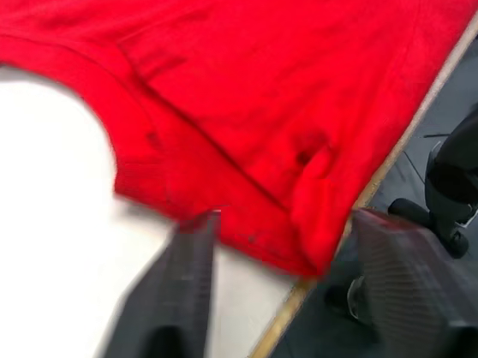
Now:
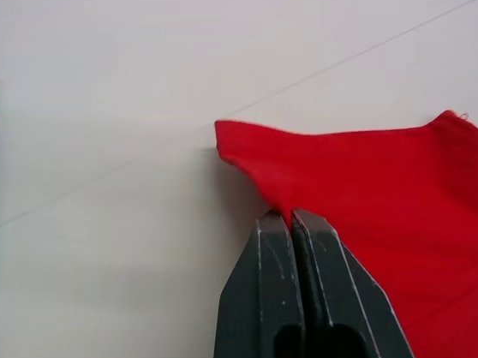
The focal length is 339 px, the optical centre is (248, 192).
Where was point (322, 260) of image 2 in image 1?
on the gripper
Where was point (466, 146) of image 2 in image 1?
out of view
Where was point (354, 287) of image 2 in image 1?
on the gripper
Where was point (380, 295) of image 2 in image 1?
on the gripper
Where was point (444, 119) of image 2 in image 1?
out of view
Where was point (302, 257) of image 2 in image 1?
on the gripper
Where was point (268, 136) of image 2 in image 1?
out of view
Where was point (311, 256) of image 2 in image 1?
on the gripper
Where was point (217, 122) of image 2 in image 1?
out of view
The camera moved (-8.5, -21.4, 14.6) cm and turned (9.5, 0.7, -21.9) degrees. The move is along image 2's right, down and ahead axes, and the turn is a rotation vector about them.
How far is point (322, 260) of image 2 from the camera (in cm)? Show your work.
Same point in image 1: it moves with the camera, so can't triangulate
Depth ≈ 6.6 cm
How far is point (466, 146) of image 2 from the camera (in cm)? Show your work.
Same point in image 1: out of view, so can't triangulate
Depth ≈ 13.6 cm
